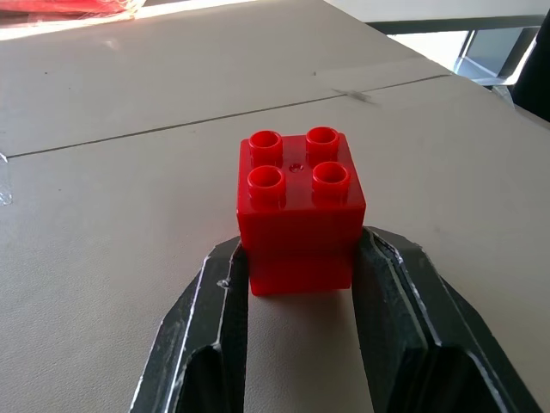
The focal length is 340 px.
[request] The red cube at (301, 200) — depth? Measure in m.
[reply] It's roughly 0.080 meters from the lens.
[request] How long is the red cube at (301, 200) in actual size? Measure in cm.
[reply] Approximately 4.5 centimeters.
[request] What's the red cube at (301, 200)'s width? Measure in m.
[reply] Around 0.030 meters across.
